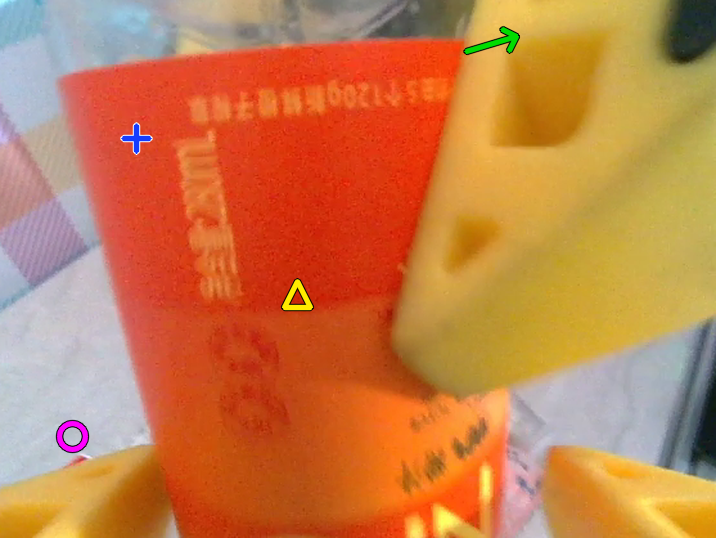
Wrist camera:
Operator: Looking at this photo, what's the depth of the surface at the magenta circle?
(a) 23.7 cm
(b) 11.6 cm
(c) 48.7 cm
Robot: (c)
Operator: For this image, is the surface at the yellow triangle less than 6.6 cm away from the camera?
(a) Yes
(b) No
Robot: (a)
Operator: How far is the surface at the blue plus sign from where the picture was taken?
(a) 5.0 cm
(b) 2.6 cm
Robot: (a)
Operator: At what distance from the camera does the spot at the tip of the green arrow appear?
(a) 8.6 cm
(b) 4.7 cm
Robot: (b)
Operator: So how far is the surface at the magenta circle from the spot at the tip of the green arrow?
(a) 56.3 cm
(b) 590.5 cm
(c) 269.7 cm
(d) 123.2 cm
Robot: (a)
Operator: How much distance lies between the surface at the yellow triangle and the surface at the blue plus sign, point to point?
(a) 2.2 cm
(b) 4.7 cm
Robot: (a)
